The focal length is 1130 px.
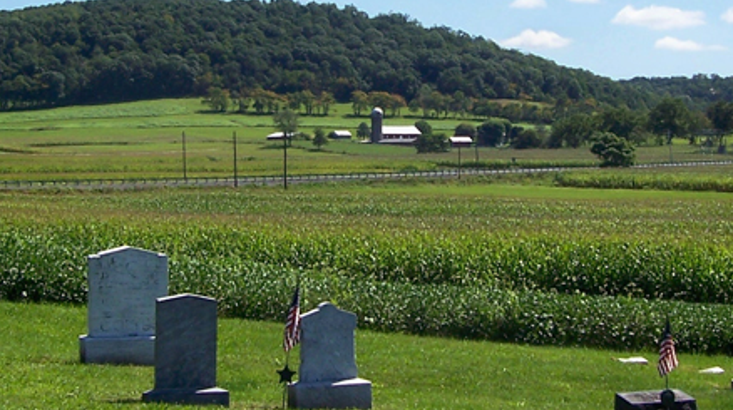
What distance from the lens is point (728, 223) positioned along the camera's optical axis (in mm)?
48878

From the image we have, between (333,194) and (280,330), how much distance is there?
5095 centimetres

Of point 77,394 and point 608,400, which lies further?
point 608,400

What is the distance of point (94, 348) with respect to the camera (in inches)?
673

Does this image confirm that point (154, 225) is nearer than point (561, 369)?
No

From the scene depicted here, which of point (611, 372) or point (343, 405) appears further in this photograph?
point (611, 372)

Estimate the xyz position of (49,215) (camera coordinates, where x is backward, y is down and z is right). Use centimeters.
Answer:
(-4041, 36, -1149)

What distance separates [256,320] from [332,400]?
35.6 feet

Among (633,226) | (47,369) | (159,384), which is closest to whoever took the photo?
(159,384)

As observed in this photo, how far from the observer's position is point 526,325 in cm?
2428

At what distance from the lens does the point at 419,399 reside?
15971mm

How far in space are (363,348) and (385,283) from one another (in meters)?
6.28

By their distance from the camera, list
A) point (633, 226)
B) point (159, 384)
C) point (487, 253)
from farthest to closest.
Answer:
point (633, 226) > point (487, 253) > point (159, 384)

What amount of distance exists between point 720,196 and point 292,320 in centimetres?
6888

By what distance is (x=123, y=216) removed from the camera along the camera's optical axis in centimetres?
4118

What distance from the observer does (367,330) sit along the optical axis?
2453cm

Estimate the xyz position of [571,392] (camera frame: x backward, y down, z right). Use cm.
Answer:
(-1753, 290, 316)

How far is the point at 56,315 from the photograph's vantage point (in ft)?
76.9

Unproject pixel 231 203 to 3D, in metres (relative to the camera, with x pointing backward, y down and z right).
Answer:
(-64.22, -0.09, -7.71)

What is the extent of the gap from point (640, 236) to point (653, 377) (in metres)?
18.4

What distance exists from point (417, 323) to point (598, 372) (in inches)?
224

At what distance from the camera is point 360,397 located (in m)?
14.4

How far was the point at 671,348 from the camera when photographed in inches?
608
